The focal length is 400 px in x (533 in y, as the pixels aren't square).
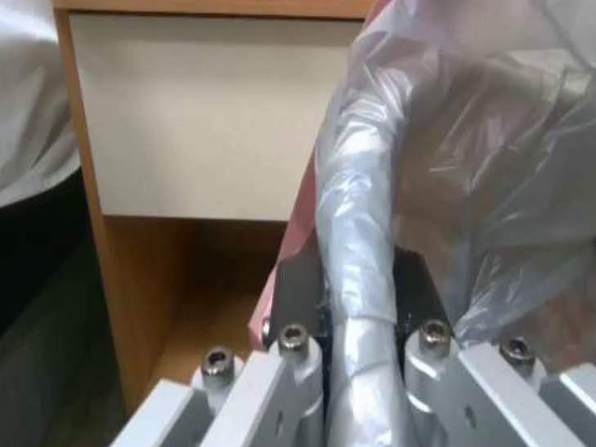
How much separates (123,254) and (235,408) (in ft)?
1.422

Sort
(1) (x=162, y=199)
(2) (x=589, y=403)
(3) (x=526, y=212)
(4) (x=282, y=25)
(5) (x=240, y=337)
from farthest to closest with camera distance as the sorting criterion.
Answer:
(5) (x=240, y=337) → (1) (x=162, y=199) → (4) (x=282, y=25) → (3) (x=526, y=212) → (2) (x=589, y=403)

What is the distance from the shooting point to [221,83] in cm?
37.2

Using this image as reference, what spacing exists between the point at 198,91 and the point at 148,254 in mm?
225

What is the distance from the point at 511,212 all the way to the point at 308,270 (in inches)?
3.54

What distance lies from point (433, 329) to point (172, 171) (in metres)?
0.351

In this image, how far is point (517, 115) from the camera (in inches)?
5.56

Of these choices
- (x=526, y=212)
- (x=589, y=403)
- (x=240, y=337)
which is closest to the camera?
(x=589, y=403)

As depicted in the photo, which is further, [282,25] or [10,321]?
[10,321]

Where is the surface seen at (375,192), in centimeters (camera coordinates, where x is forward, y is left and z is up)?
(11.6, -2.3, 0.7)

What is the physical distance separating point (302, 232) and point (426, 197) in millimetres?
51

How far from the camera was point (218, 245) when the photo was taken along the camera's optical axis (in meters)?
0.761

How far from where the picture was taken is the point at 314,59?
359 millimetres

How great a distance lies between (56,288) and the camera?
21.43 inches

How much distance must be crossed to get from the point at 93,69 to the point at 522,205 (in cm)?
36.7

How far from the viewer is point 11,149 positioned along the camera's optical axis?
381 mm

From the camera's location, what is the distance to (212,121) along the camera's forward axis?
38.5 centimetres

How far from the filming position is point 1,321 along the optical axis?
1.409ft

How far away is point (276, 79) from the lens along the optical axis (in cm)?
36.7

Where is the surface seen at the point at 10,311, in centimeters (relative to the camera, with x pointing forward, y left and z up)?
(44.1, 31.2, -7.2)

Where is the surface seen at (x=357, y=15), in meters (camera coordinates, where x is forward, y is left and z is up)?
(0.333, -0.051, 0.132)

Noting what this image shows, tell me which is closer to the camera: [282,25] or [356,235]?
[356,235]

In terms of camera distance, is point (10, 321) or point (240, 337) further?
point (240, 337)
